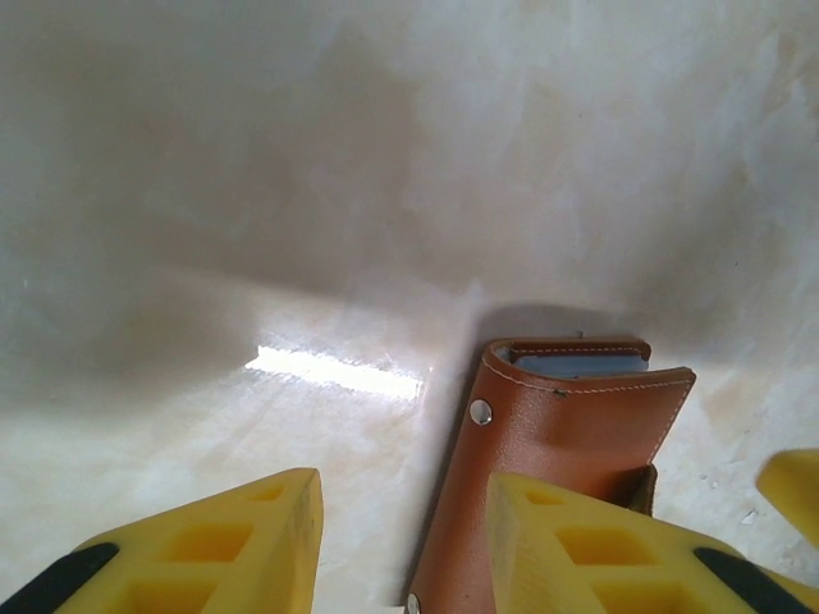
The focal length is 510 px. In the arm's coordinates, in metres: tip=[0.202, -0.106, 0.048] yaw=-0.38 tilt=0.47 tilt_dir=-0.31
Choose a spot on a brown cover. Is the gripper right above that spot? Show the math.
Brown cover: at (586, 435)
Where the gripper would land: (335, 392)
Error right in the picture ~ 0.064 m
Error up in the picture ~ -0.018 m
Picture right, in the arm's axes = (cos(yaw), sin(yaw)) = (cos(-0.38), sin(-0.38)) = (0.929, -0.371)
Picture up, in the arm's axes = (-sin(yaw), cos(yaw)) = (0.371, 0.929)
Move = error right * picture right + error up * picture up = 0.064 * (0.929, -0.371) + (-0.018) * (0.371, 0.929) = (0.053, -0.040) m
Target = tip + move = (0.202, -0.106) + (0.053, -0.040) = (0.255, -0.146) m
Distance to move = sqrt(0.053**2 + (-0.040)**2) = 0.066 m
Lined up (within 0.02 m)? 0.066 >= 0.02, so no
